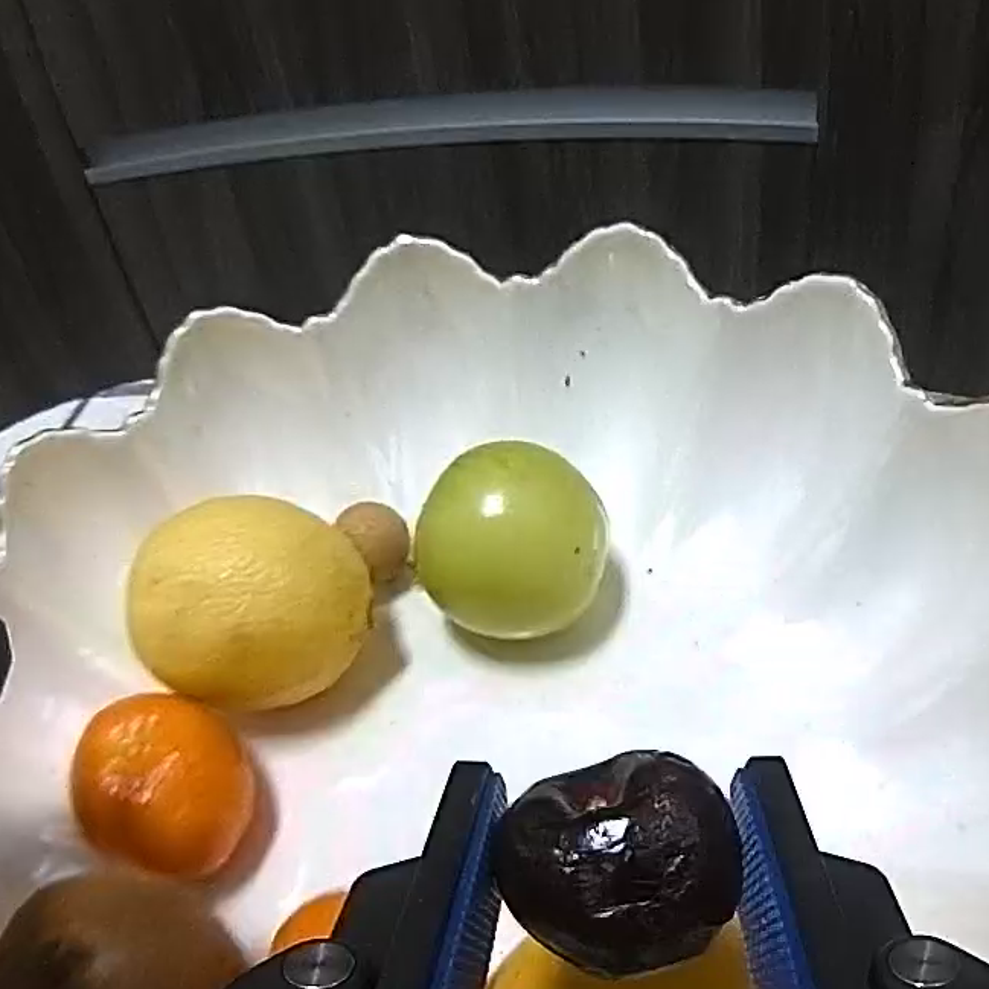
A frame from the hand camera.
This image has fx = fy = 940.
> Identify the smaller object in real life: the green fruit @ 511,532 or the dark wrinkled fruit @ 620,870.
The dark wrinkled fruit
> If the robot picked up the dark wrinkled fruit @ 620,870, which way would it have to carry it in the image to reach the green fruit @ 511,532, down or up?
Up
> in this photo, which way does the kiwi @ 113,945 have to slide to end up at the green fruit @ 511,532: right or left?
Right
> In this wrist-camera image, is the dark wrinkled fruit @ 620,870 farther from the camera than the lemon @ 249,601 or closer to it?
Closer
> Relative position in the image: is the dark wrinkled fruit @ 620,870 right or left of the kiwi @ 113,945?
Right
> Relative to the green fruit @ 511,532, is the dark wrinkled fruit @ 620,870 closer to or farther from the camera?
Closer
